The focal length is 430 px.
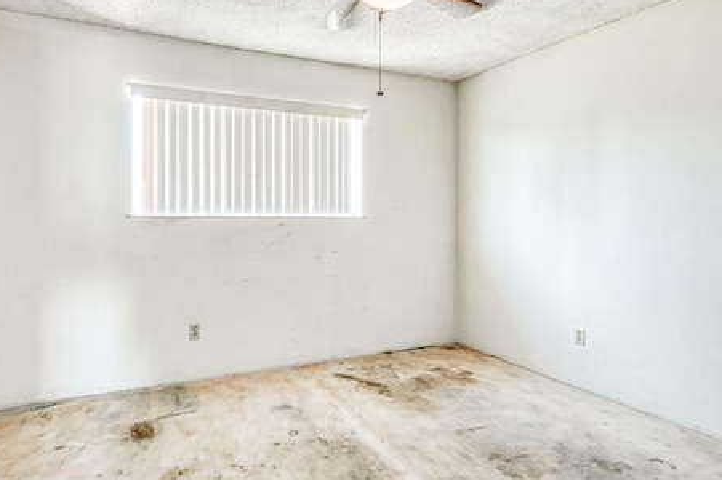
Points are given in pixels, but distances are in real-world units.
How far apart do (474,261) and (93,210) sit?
3.30m

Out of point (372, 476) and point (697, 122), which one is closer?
point (372, 476)

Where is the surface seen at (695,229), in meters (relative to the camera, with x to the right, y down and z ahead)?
(1.94, -0.08, 2.80)

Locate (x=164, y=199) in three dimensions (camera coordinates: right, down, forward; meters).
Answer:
(-1.48, -0.31, 3.08)

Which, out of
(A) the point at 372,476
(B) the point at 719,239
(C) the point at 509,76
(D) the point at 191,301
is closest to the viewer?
(A) the point at 372,476

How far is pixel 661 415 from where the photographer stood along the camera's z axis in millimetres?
3008

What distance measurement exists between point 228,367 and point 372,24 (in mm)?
2757

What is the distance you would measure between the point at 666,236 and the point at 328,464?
2.44m

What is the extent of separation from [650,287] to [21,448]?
382 cm

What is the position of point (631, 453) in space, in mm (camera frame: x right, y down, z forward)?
(1396, 1108, 2560)

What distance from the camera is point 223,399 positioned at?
2956 millimetres

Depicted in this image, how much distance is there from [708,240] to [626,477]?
1411 mm

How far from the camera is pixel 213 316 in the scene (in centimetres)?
328

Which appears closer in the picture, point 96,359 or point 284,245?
point 96,359

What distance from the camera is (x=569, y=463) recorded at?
2.42 m

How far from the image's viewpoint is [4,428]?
2404 millimetres

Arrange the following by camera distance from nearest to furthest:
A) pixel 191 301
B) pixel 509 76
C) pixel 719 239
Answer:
pixel 719 239, pixel 191 301, pixel 509 76

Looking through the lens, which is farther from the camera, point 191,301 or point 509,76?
point 509,76

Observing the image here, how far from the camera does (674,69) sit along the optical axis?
9.25 feet

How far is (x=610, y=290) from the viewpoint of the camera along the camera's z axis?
3.26 meters

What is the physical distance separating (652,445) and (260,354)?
253 cm

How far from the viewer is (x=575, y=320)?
3.48 meters

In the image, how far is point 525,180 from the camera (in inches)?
150
